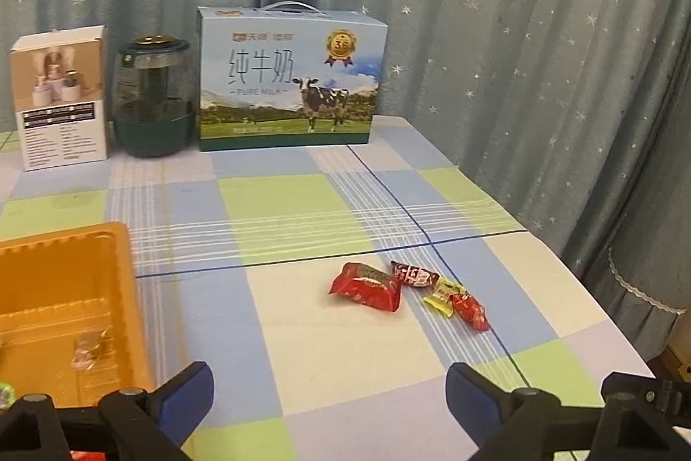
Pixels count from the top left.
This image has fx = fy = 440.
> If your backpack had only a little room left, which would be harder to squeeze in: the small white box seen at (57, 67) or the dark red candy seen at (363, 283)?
the small white box
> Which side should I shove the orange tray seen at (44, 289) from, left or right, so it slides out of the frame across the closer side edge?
right
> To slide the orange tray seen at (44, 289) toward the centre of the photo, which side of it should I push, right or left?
left
